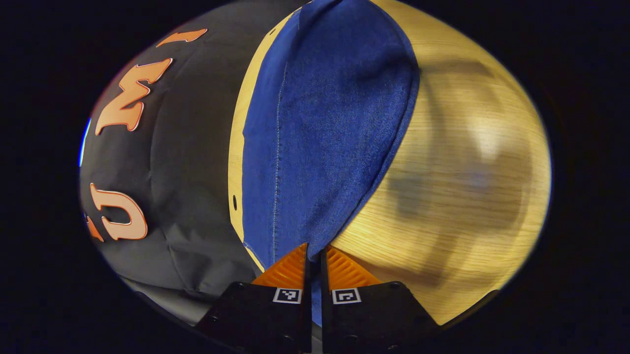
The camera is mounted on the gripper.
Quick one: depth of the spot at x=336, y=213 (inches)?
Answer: I'd say 4.7in.
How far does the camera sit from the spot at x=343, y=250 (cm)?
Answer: Roughly 12.5cm from the viewpoint.
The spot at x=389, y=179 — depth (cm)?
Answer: It's 9.3cm away.
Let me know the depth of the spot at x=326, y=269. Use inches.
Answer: It's roughly 3.6in from the lens.
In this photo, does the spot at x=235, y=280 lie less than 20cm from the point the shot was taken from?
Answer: no
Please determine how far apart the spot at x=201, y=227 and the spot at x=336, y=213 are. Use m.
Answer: Somewhere around 0.672m.
